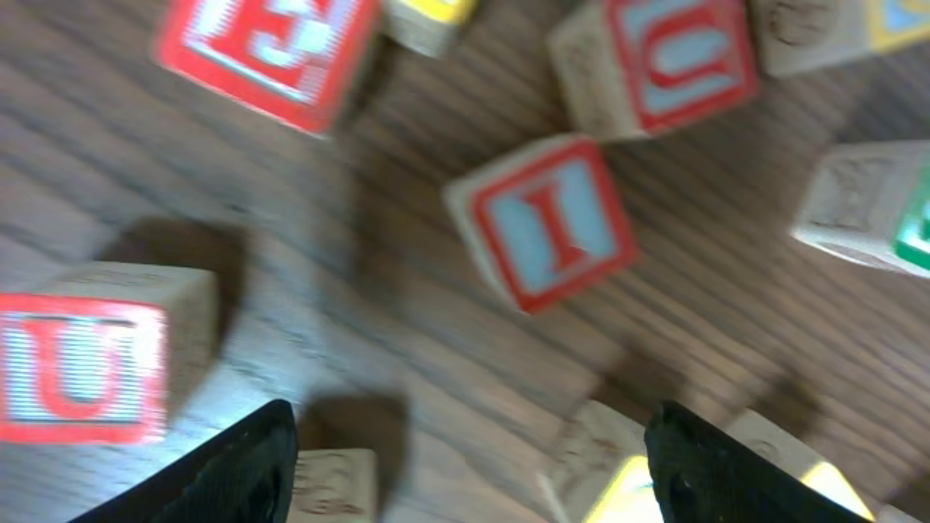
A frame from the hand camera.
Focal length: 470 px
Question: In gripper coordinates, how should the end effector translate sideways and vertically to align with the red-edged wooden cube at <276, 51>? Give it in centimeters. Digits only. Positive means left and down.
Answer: (3.4, -6.9)

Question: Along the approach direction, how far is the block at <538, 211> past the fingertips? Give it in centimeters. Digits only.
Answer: 2.3

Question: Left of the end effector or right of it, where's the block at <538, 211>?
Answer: right

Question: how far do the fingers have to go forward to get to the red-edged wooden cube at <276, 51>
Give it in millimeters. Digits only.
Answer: 23

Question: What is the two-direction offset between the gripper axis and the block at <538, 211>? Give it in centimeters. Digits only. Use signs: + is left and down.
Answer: (-1.6, -3.8)

